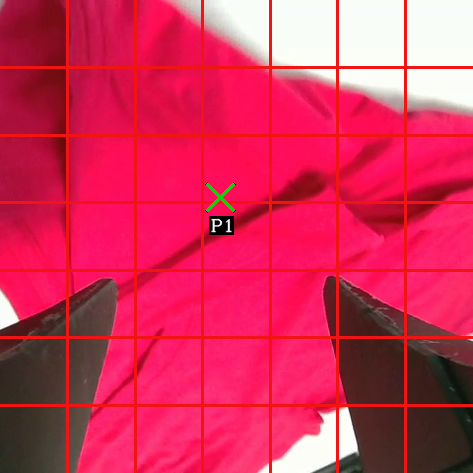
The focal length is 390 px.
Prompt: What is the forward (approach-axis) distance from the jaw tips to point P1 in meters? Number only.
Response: 0.055

